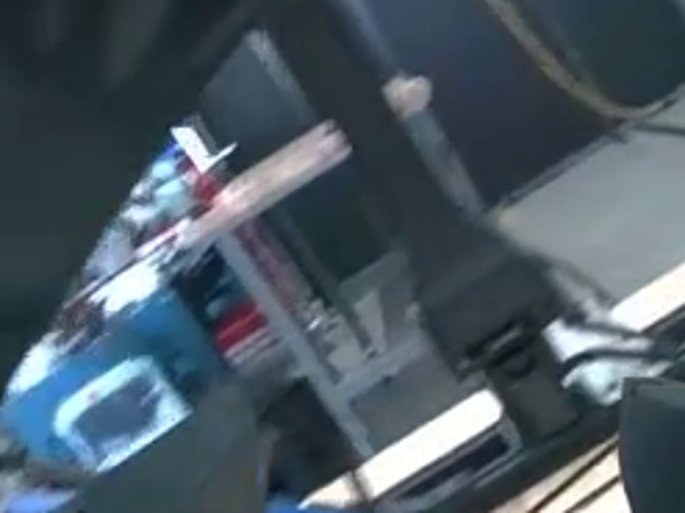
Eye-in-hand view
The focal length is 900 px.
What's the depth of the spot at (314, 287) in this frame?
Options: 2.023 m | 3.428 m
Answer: 3.428 m
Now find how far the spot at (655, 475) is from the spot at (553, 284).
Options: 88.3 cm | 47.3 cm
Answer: 47.3 cm
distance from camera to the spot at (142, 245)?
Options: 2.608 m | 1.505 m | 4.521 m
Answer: 2.608 m
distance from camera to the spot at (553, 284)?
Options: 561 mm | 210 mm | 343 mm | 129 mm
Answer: 561 mm
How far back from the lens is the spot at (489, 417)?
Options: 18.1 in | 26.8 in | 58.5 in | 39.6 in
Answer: 26.8 in
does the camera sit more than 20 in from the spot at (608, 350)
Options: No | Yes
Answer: Yes
